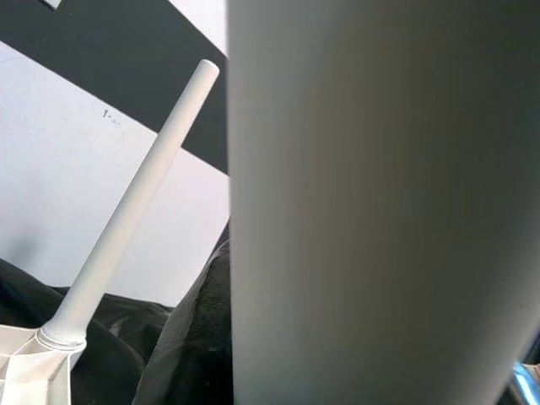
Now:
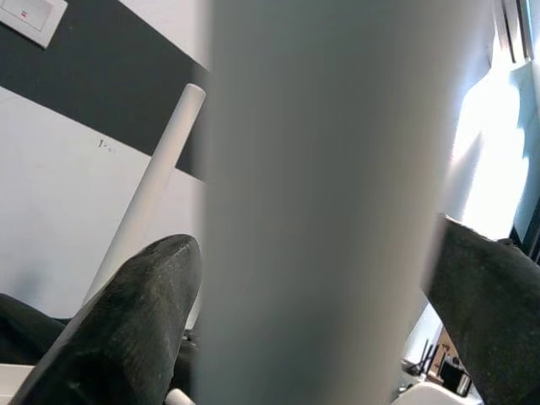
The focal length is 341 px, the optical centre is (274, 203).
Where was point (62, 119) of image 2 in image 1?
[67, 85]
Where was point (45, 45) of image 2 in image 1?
[55, 6]
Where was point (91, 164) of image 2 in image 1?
[94, 134]
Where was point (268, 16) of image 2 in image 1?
out of view
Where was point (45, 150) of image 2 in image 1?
[48, 115]
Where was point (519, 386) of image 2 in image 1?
out of view
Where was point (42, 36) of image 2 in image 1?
out of view
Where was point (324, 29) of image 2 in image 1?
out of view
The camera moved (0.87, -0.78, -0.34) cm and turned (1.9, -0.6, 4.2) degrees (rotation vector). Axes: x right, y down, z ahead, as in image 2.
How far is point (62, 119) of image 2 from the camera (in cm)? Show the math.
In image 1: (67, 85)
Lens distortion: small
With the camera's turn undone = (67, 85) rotated by (-1.9, 0.6, -4.2) degrees = (66, 113)
Disparity in y = 113 − 119 = -6 px, too small to triangulate
Estimated depth ≈ 48.5 cm
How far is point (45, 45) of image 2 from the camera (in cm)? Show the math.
In image 1: (55, 6)
Lens distortion: small
With the camera's turn undone = (55, 6) rotated by (-1.9, 0.6, -4.2) degrees = (51, 38)
Disparity in y = 38 − 45 = -7 px, too small to triangulate
Estimated depth ≈ 44.5 cm
